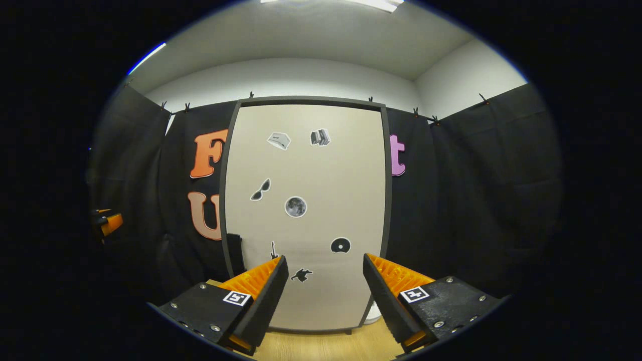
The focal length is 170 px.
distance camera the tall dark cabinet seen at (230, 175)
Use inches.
13.0
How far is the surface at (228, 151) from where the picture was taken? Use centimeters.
33.2
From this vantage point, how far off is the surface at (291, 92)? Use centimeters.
129.5
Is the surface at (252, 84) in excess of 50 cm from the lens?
yes
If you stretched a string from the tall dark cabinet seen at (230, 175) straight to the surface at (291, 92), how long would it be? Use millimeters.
1378
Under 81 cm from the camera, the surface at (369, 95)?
no
